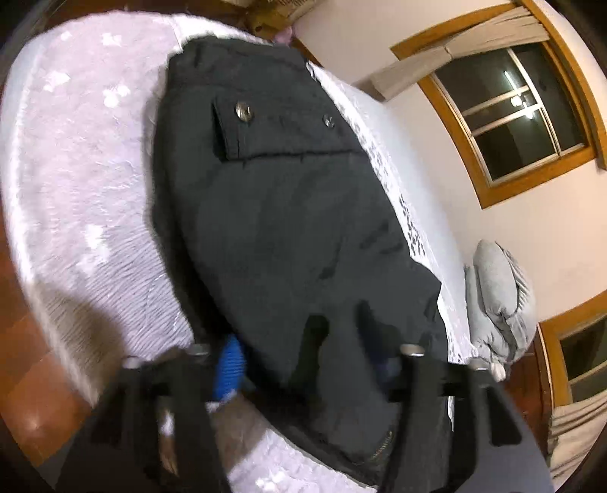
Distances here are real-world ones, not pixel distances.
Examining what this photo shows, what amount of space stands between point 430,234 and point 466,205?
54.77 inches

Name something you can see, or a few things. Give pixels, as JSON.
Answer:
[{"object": "big bed", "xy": [76, 171]}, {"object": "black pants", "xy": [288, 212]}]

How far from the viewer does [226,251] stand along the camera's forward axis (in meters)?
0.106

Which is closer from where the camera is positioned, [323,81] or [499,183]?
[323,81]

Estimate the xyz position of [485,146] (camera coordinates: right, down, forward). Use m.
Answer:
(1.556, -0.892, 1.410)

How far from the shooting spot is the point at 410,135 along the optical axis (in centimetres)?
165.1

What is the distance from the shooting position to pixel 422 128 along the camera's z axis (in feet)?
5.184

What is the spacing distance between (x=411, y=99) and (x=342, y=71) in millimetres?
666

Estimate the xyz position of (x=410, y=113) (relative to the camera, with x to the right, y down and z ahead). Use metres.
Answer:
(0.884, -1.139, 1.560)

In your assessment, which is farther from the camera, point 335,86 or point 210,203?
point 335,86

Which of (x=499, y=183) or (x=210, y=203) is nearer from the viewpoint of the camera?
(x=210, y=203)

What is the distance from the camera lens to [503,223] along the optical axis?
5.100 feet

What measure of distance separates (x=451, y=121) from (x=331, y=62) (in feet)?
3.894

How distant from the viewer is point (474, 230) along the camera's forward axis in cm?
172.7

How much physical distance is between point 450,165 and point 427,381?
2100 mm

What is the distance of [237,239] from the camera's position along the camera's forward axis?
11.1 cm

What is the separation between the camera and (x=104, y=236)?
7.7 centimetres

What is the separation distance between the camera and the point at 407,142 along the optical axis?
3.779 feet
